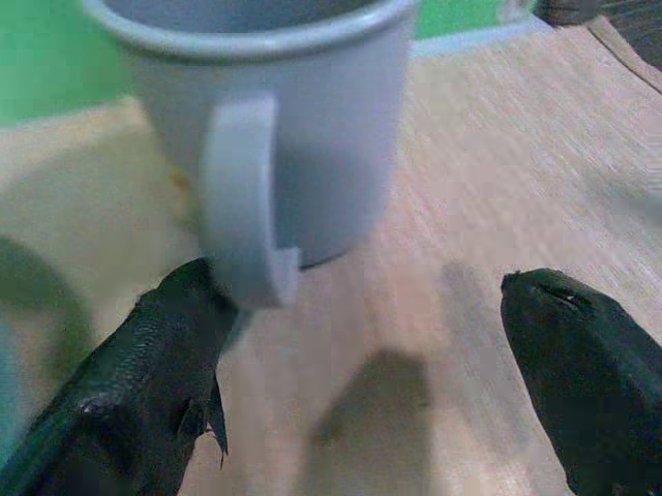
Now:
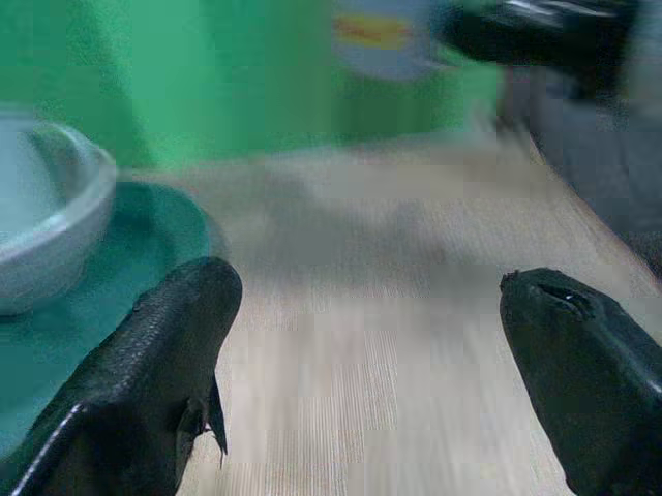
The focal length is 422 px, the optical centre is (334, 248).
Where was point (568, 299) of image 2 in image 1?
on the gripper
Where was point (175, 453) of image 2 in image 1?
on the gripper
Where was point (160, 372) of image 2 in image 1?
on the gripper
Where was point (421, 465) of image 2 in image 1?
out of view
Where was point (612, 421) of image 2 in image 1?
on the gripper
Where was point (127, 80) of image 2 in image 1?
out of view
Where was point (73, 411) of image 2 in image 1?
on the gripper
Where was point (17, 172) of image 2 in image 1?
out of view
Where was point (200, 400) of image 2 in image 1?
on the gripper
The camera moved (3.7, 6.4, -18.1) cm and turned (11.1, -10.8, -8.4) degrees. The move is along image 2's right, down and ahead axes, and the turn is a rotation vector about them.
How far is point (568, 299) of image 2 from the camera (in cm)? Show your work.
Match in image 1: it moves with the camera, so can't triangulate
Depth ≈ 7.8 cm
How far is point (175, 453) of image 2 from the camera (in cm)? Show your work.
Match in image 1: it moves with the camera, so can't triangulate
Depth ≈ 6.9 cm
